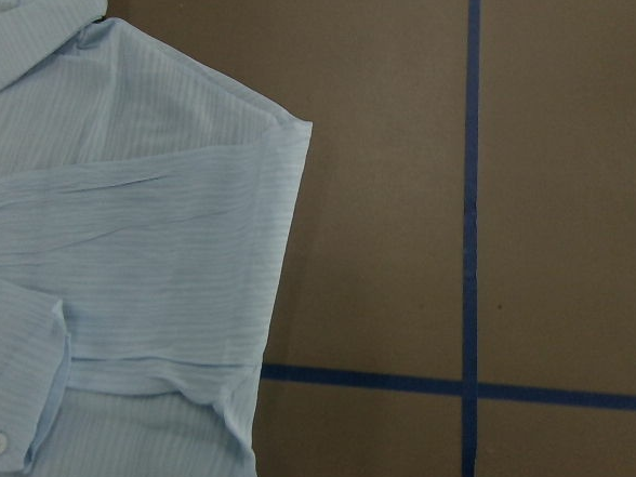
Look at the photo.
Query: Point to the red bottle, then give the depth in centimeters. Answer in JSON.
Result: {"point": null, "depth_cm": null}
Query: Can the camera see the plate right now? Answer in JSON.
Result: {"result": false}
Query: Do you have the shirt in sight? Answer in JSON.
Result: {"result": true}
